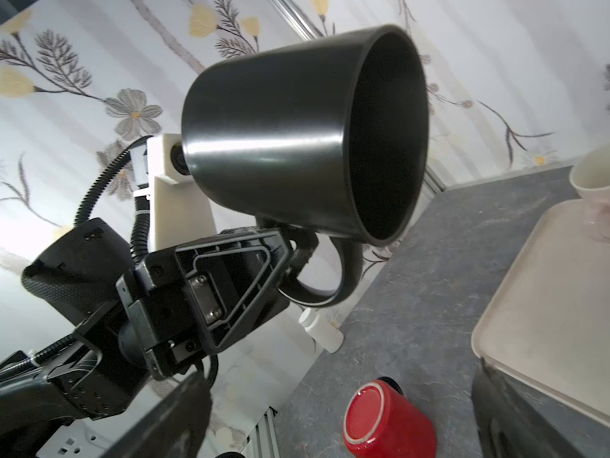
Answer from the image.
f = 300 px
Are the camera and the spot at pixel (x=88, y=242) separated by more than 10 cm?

yep

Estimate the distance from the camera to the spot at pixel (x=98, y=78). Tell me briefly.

Looks like 69.9 cm.

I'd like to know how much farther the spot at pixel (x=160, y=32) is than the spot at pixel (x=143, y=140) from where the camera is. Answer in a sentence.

It's 50.9 cm deeper.

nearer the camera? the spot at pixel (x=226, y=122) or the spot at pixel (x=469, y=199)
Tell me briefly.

The spot at pixel (x=226, y=122), it seems.

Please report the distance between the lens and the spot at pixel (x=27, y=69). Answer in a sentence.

That's 66.9 cm.

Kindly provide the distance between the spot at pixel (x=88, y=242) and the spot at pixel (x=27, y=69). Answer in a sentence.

That's roughly 65.7 cm.

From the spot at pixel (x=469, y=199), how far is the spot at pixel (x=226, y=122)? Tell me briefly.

About 68.6 cm, straight-line.

